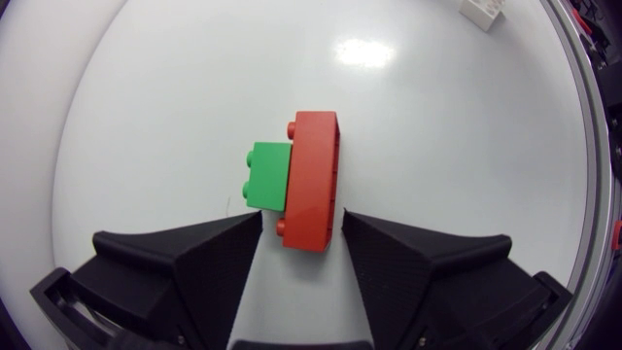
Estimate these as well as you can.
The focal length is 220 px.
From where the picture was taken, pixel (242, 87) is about 15.3 cm away.
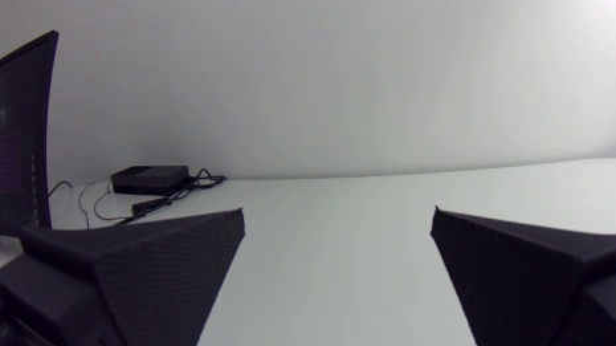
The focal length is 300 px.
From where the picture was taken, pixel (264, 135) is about 82.2 cm away.
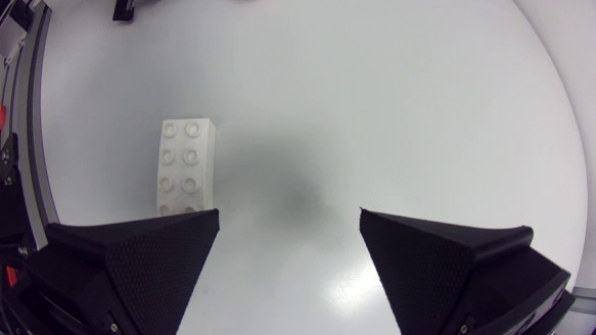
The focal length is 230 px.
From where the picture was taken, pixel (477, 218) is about 15.9 cm away.
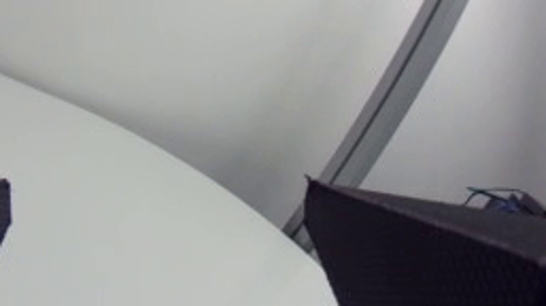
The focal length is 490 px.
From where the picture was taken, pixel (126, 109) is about 85.7 cm away.
